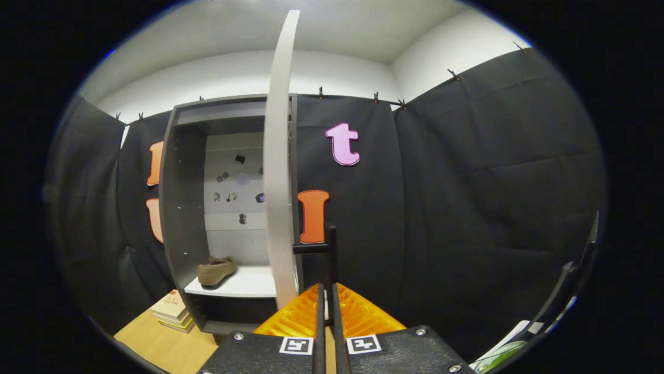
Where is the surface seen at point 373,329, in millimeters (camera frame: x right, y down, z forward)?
(22, 82, 72)

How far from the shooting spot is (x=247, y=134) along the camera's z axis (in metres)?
0.752

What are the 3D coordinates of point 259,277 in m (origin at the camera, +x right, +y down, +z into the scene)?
(-0.223, 0.316, 0.507)

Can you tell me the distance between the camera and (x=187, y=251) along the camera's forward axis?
0.451 metres

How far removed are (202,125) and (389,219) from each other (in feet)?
3.119

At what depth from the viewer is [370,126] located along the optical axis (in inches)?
41.19

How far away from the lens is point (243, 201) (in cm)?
69.6

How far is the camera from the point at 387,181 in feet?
3.286

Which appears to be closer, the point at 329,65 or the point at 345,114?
the point at 345,114

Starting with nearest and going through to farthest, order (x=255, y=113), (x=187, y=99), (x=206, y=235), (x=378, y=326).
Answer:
(x=378, y=326) → (x=255, y=113) → (x=206, y=235) → (x=187, y=99)

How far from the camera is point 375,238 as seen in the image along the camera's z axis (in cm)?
93.6

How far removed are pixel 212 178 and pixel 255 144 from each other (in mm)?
236

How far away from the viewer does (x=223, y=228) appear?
65.0 centimetres

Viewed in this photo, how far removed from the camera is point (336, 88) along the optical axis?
1256 mm

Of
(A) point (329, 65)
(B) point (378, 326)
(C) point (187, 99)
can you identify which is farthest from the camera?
(A) point (329, 65)

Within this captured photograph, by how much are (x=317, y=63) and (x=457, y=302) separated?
6.831 feet

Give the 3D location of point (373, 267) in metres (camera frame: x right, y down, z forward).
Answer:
(0.217, 0.472, 0.906)

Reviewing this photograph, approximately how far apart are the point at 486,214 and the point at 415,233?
0.410m

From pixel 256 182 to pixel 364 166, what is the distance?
0.544m

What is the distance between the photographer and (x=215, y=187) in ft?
2.207

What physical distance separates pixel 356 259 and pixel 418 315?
0.606 m

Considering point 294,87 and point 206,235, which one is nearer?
point 206,235

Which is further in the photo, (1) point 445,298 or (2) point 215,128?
(1) point 445,298
